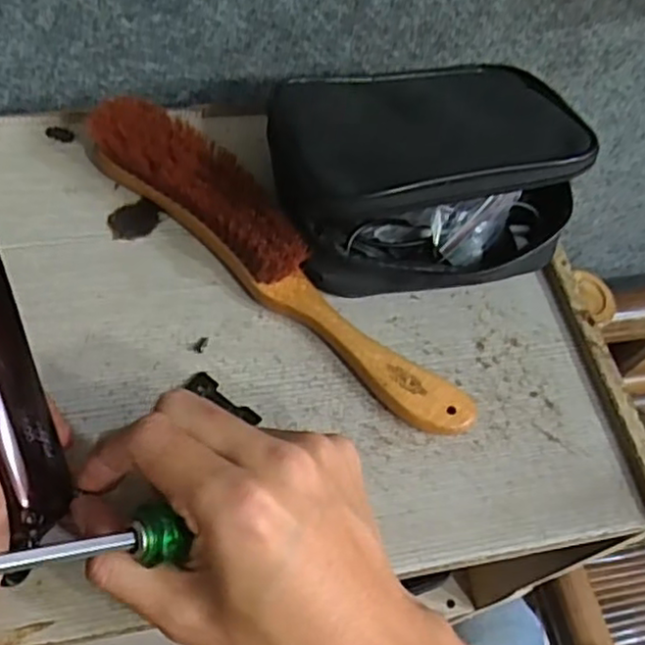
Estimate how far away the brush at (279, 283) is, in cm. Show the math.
Edge pixels: (97, 106), (473, 419)
Actual size parallel to the image plane ≈ 26.6 cm
Size in pixels = √((473 - 97)² + (419 - 106)²) = 489 px
Focal length ≈ 680 px
Distance = focal length · actual size / size in pixels = 680 · 26.6 / 489 = 37.0 cm
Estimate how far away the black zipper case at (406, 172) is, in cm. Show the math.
Edge pixels: (268, 147), (599, 147)
Actual size parallel to the image plane ≈ 18.4 cm
Size in pixels = 599 - 268 = 331 px
Distance = focal length · actual size / size in pixels = 680 · 18.4 / 331 = 37.8 cm
